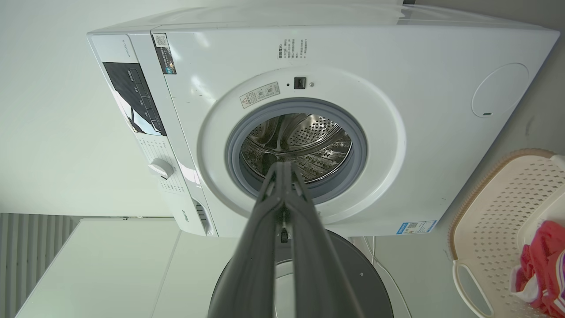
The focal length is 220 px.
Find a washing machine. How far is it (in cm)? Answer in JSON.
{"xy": [367, 92], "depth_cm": 42.4}
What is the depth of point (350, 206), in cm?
65.0
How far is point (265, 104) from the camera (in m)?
0.443
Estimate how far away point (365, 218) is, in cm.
66.0
